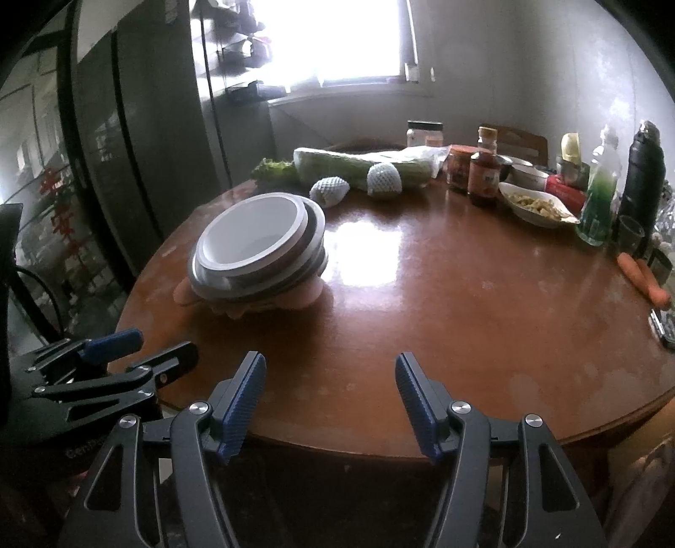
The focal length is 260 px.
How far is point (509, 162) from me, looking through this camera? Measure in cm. I'd estimate 49.7 centimeters.
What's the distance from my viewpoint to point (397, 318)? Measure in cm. 23.3 centimeters.
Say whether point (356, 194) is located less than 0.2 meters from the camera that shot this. no
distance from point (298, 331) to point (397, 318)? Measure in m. Somewhere around 0.091 meters.
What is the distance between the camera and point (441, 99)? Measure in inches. Looks like 41.3 inches.
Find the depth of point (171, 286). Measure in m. The depth is 0.305 meters.
